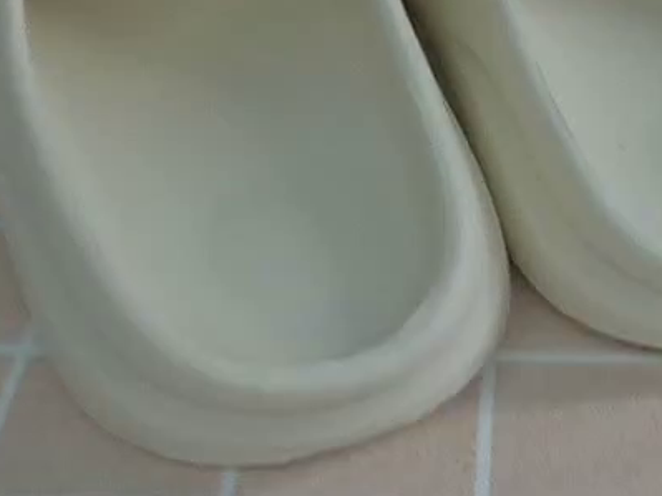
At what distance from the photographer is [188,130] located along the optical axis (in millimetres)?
346

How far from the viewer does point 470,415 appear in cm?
29.9

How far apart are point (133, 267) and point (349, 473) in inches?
2.30

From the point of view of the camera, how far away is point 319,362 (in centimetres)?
28.7

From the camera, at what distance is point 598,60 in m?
0.35

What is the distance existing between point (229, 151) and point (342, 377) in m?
0.08

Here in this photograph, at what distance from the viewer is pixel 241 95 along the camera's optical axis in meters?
0.35

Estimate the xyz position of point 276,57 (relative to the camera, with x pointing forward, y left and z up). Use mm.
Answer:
(357, 13, 46)

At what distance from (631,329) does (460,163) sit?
0.160 ft

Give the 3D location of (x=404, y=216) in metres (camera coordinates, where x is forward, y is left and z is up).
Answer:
(0.307, -0.015, 0.006)

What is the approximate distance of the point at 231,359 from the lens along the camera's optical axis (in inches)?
11.24

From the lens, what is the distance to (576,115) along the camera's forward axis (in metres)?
0.34

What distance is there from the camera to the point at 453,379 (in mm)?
289

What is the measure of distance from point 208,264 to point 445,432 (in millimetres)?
60

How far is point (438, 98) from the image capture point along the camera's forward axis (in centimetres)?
32.6

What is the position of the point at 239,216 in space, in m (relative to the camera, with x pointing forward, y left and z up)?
(0.323, 0.019, 0.007)
